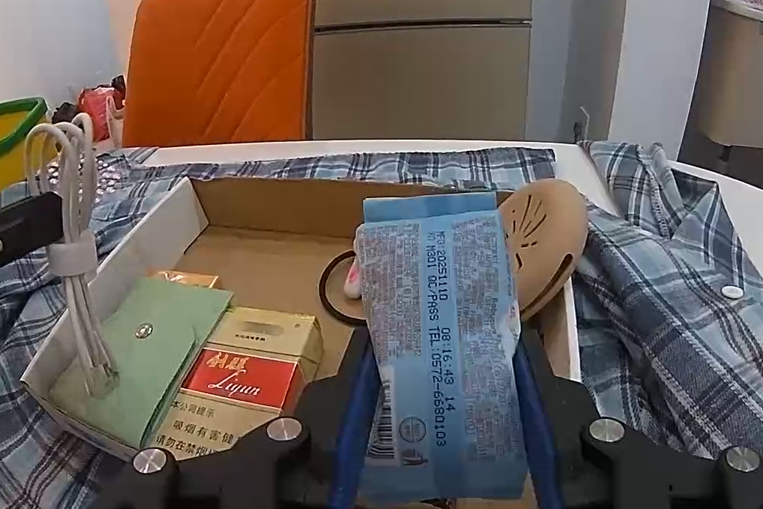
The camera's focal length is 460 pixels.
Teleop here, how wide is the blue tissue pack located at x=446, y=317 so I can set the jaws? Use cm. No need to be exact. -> 3cm
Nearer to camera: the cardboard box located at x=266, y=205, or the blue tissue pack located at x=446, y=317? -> The blue tissue pack
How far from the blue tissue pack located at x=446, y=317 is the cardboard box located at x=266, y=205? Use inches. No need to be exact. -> 8in
